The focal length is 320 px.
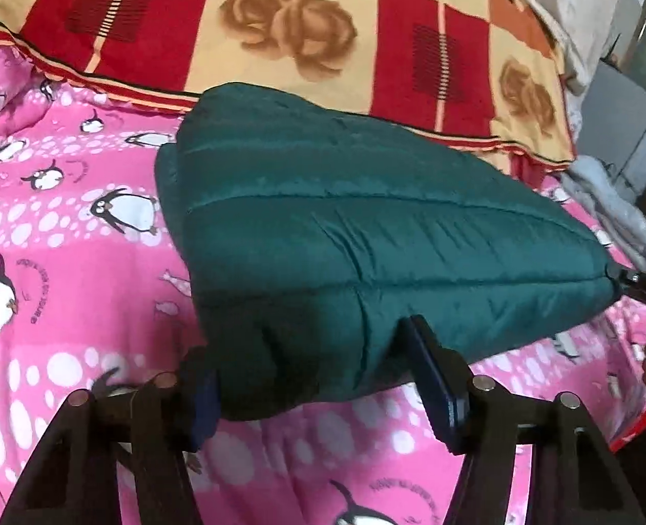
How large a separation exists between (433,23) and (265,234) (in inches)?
21.79

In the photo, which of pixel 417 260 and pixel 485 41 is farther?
pixel 485 41

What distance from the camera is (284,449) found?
4.91 inches

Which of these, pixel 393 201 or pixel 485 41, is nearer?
pixel 393 201

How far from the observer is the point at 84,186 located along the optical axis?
190mm

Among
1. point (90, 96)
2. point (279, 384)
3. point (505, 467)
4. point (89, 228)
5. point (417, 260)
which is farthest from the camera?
point (90, 96)

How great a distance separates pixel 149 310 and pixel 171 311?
1.2 cm

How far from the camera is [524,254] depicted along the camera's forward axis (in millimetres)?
151

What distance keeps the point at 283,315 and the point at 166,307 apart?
0.272ft

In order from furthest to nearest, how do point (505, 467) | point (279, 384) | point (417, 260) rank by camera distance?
1. point (417, 260)
2. point (279, 384)
3. point (505, 467)

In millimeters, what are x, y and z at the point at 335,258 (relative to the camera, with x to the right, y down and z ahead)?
(5, -2, 116)

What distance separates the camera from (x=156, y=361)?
0.129 m

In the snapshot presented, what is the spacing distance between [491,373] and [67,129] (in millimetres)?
490

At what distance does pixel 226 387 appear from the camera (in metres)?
0.093

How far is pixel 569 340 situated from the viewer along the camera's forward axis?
258 mm

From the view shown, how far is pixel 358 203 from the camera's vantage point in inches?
5.35

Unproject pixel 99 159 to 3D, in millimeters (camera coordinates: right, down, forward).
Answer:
(-206, -92, 225)

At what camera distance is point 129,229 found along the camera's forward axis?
0.172 meters

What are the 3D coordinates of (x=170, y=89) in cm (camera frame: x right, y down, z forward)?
(-19.8, -22.0, 32.7)

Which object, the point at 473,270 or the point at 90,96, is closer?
the point at 473,270

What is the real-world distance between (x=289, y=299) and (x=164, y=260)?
0.105 metres

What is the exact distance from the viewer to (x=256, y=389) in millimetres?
97

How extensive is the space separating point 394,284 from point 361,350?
2.9 cm
